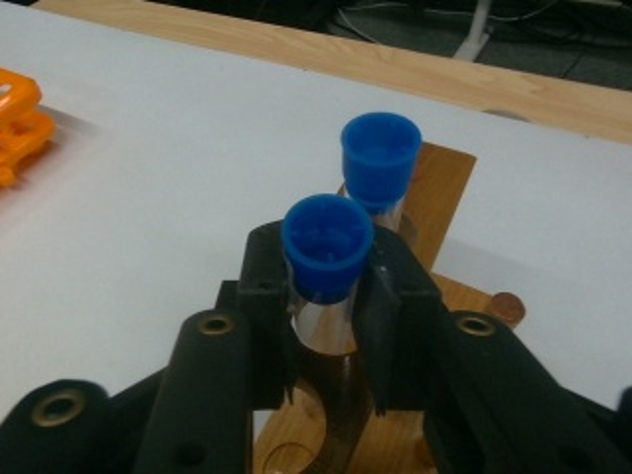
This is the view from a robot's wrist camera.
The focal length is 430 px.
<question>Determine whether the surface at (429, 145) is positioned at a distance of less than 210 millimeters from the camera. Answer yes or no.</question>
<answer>yes</answer>
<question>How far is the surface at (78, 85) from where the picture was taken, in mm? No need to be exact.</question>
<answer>336</answer>
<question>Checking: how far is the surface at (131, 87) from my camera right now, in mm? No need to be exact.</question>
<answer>333</answer>
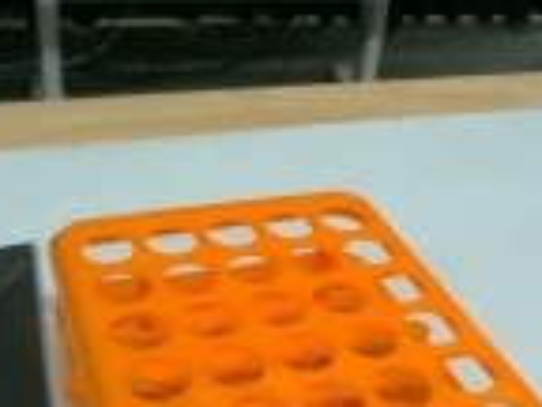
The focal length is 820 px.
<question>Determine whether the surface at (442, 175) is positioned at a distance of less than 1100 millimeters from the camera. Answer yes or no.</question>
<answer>yes</answer>
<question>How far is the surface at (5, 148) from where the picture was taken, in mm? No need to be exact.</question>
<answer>468</answer>
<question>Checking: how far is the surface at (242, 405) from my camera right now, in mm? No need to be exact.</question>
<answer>228</answer>
